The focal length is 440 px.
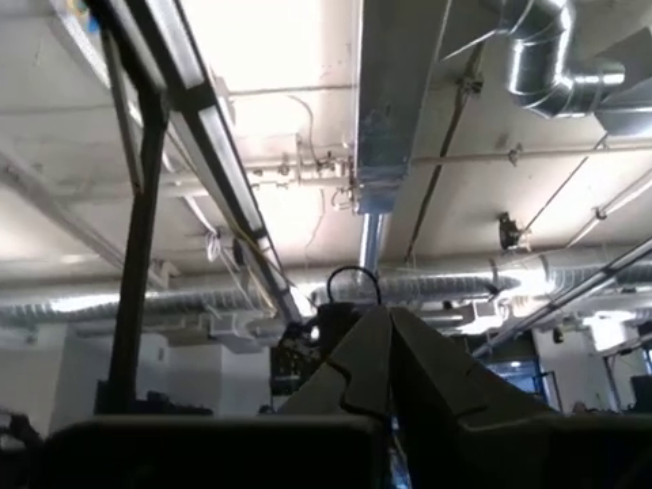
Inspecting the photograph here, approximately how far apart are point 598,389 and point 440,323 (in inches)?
81.14

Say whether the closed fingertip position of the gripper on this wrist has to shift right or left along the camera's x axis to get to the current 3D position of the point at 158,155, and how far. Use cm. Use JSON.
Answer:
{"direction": "left", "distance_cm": 36.2}

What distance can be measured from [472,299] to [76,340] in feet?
15.478

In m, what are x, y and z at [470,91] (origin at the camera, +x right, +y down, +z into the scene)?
(0.883, -0.928, 2.649)

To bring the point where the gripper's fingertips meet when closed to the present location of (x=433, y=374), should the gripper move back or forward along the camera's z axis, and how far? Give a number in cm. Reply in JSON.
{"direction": "back", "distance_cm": 3.8}

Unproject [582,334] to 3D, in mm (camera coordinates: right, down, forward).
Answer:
(3286, 1159, 5467)

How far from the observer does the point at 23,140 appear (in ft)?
9.385

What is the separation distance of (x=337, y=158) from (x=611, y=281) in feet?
10.257

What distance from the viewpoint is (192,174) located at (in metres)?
3.189

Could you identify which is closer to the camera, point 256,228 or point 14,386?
point 256,228

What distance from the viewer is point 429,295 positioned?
15.291 ft

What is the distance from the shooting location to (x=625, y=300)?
4855mm

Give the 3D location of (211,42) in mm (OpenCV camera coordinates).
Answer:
(-586, -1036, 2307)

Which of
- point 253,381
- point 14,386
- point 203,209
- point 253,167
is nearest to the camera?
point 253,167

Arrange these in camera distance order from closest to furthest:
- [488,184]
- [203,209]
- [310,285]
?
[488,184] → [203,209] → [310,285]

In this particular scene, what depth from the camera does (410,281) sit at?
455.6 cm

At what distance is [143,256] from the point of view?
835 mm

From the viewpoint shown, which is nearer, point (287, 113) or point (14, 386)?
point (287, 113)

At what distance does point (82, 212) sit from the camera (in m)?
3.611

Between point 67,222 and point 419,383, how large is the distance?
3.956 m

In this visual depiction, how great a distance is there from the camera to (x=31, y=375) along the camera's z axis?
4985 mm

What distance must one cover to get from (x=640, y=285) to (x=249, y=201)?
4055 millimetres

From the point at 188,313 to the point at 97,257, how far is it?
120.3 centimetres

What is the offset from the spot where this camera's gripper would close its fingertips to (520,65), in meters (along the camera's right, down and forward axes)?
(0.919, -0.875, 1.961)

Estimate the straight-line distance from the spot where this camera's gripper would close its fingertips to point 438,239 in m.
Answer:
4.350

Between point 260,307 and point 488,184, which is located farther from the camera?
point 260,307

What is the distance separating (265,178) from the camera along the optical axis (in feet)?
10.495
